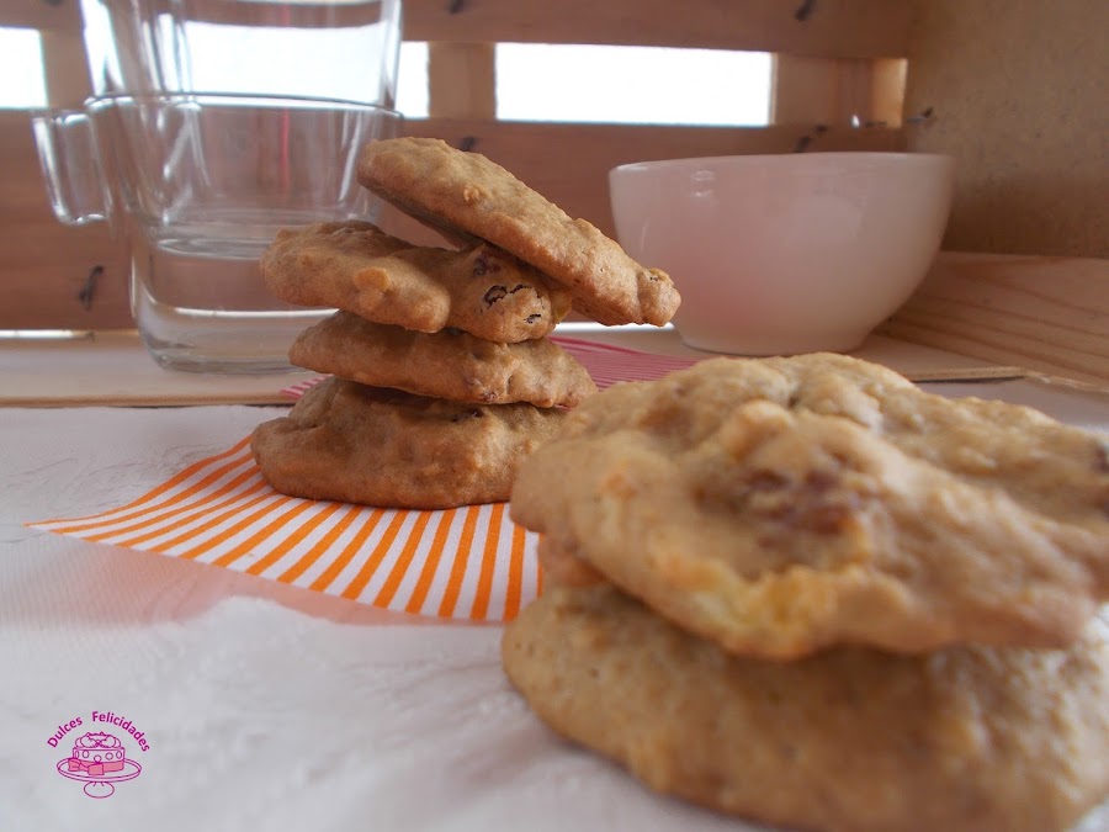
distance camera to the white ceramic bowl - 44.4 centimetres
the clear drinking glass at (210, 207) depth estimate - 41.6 centimetres
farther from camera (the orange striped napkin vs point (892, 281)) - point (892, 281)
